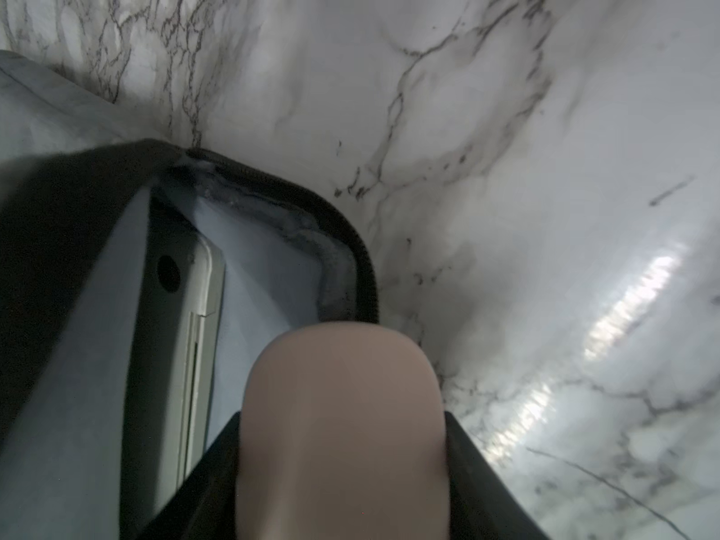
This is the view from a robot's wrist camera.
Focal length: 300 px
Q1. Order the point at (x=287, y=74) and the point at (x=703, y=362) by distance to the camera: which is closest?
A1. the point at (x=703, y=362)

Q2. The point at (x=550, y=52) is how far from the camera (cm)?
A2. 8.9 centimeters

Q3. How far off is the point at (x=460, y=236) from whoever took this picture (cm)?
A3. 11.0 centimeters

